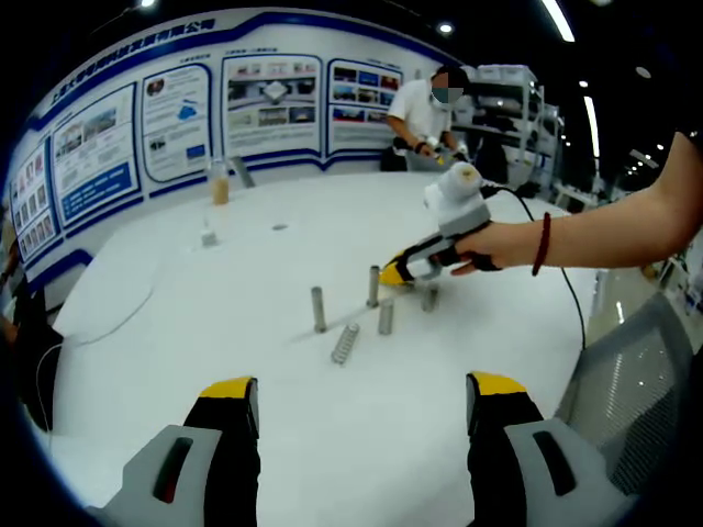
| the surface at (445, 425)/the pins at (320, 309) farther from lens | the pins at (320, 309) |
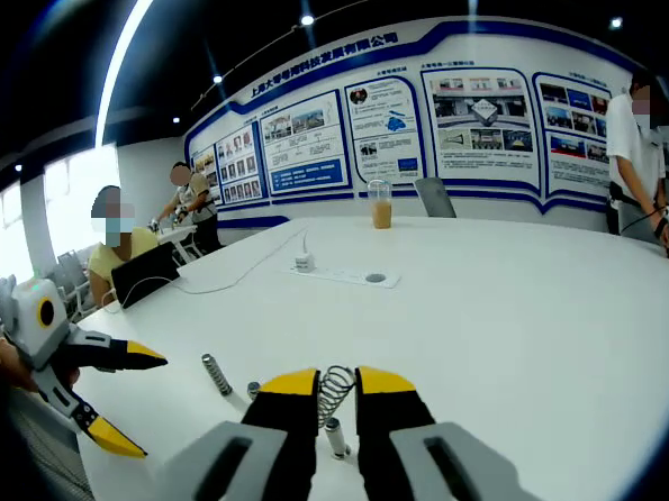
| the laptop at (145, 274)/the surface at (360, 212) farther from lens | the surface at (360, 212) |
